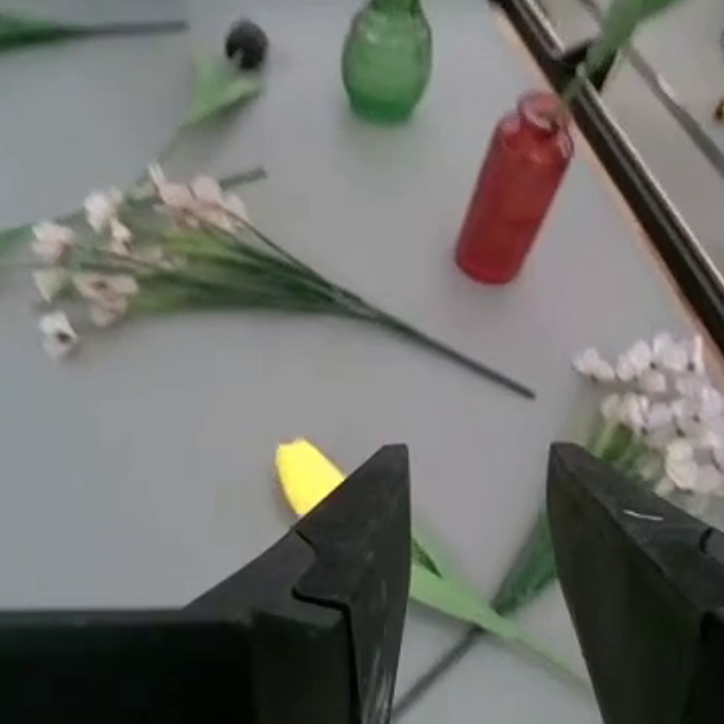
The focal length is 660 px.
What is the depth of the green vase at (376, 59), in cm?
53.4
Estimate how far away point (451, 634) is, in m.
0.344
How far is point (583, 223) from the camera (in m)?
0.543
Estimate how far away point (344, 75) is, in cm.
54.3
